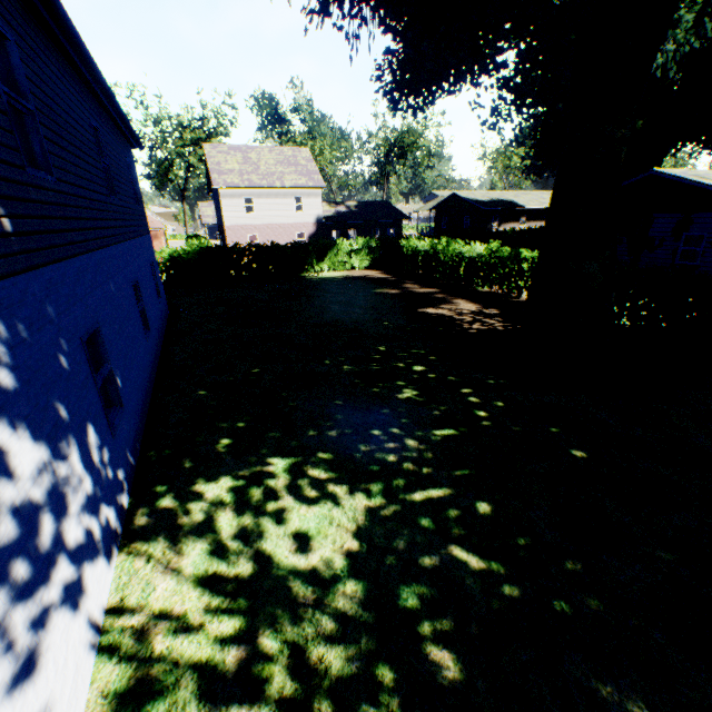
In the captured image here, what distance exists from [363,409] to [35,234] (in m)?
5.89

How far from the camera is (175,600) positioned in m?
3.97

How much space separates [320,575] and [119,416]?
4.08 meters

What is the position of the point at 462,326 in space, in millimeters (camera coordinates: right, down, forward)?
(3966, -1101, 13289)

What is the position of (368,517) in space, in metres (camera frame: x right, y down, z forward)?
(0.18, 2.26, 4.98)

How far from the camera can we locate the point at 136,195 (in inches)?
520

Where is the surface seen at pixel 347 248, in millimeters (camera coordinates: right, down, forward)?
(-657, -8448, 28016)

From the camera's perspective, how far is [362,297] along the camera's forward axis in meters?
18.5

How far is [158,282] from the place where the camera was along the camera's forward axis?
14.8 metres

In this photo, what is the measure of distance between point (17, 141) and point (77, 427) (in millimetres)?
3177

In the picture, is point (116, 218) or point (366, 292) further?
point (366, 292)

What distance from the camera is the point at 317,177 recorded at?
125 ft

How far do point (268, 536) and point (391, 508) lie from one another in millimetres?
1722

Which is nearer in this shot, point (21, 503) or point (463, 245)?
point (21, 503)

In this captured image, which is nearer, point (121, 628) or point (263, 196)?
point (121, 628)

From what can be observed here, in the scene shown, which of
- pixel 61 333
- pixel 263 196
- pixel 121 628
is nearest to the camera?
pixel 121 628

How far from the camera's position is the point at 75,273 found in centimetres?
493

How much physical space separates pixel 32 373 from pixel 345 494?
4036mm

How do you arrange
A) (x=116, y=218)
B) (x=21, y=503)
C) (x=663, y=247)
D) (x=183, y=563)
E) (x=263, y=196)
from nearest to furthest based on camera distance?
1. (x=21, y=503)
2. (x=183, y=563)
3. (x=116, y=218)
4. (x=663, y=247)
5. (x=263, y=196)

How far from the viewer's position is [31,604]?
2646 mm

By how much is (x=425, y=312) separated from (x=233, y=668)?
44.8ft

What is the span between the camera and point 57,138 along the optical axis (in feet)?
17.2

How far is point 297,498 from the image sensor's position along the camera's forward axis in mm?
5355
